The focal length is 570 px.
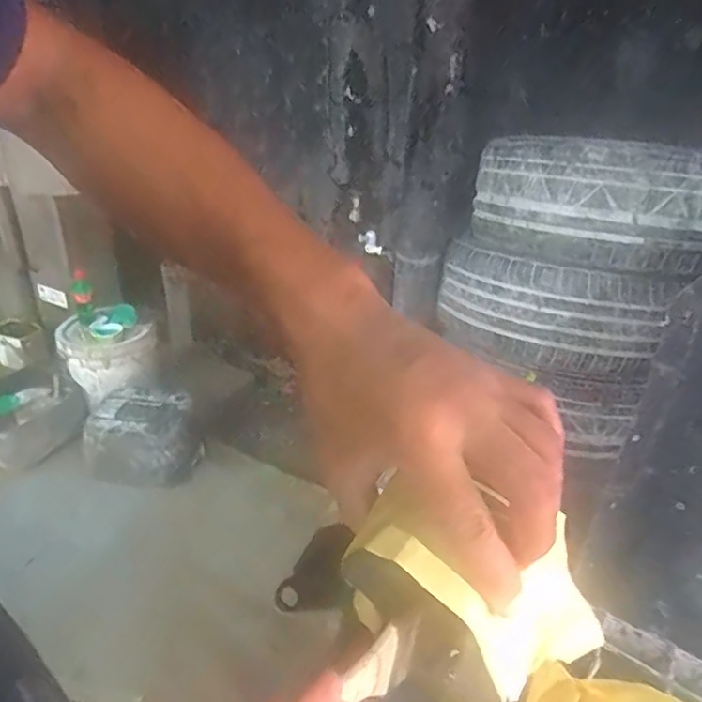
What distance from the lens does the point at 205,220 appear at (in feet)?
0.98

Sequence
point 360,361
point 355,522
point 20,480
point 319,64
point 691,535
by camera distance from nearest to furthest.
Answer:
point 360,361 < point 355,522 < point 691,535 < point 20,480 < point 319,64

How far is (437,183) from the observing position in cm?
137.1

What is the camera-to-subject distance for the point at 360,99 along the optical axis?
180.6 cm

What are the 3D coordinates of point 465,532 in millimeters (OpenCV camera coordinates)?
(46, 73, 227)

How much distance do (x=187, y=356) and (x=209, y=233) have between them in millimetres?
1867

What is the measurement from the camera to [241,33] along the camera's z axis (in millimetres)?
1888

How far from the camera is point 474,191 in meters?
1.36

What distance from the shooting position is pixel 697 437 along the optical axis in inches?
39.37

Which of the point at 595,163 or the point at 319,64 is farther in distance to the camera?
the point at 319,64

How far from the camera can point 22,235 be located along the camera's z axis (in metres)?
1.96

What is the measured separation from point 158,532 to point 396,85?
4.783 ft

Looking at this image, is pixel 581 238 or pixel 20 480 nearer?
pixel 581 238

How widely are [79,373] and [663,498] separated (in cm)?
158.7

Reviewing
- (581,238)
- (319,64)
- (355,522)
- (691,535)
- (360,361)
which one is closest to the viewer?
(360,361)

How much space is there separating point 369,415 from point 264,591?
144.4 centimetres

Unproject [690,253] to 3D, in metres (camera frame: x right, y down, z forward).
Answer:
(0.661, -0.189, 1.109)

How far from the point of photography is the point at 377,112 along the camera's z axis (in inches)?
70.03

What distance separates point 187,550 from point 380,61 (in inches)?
59.68

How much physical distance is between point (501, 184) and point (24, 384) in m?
1.53

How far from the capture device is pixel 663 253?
3.675ft

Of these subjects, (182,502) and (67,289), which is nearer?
(182,502)

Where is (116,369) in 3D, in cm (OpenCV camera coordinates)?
(-70.7, 5.6, 173.1)
